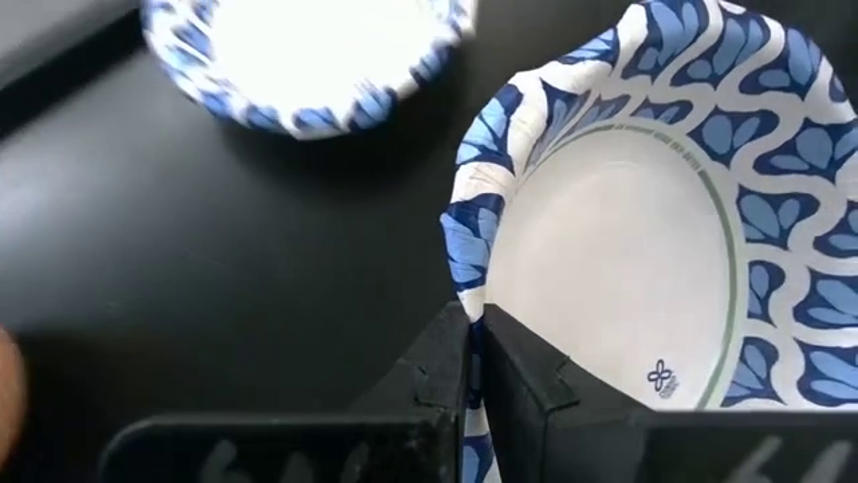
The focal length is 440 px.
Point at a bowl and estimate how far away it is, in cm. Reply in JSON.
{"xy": [302, 69], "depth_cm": 26.6}
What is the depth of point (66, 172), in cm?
25.1
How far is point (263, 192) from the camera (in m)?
0.244
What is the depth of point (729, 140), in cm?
15.9
